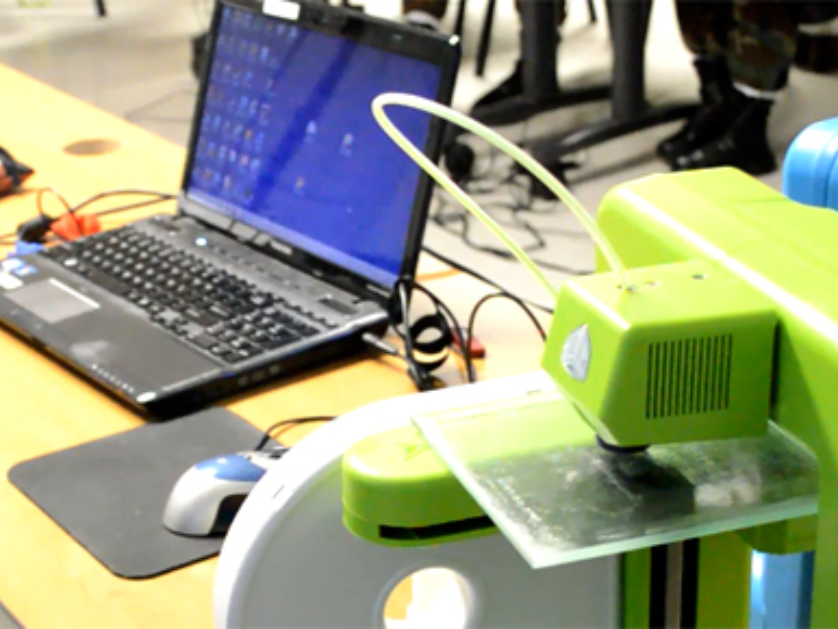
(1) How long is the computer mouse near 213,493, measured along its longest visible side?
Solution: Approximately 10 cm.
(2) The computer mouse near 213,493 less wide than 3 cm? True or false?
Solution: false
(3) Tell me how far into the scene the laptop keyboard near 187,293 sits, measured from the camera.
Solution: Its depth is about 215 cm.
